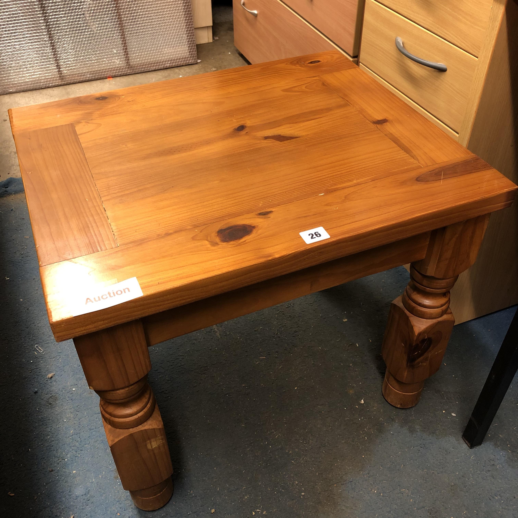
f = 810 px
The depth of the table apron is 102.2 cm.
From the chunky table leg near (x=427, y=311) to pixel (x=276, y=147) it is 31.9 cm.
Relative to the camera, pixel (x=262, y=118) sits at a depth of 116.7 cm.
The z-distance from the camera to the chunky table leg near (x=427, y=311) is 115.9 cm.
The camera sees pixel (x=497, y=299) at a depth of 149.8 cm.
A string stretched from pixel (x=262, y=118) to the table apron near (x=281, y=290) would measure 28.2 cm.
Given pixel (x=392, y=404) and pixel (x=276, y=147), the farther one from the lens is pixel (x=392, y=404).
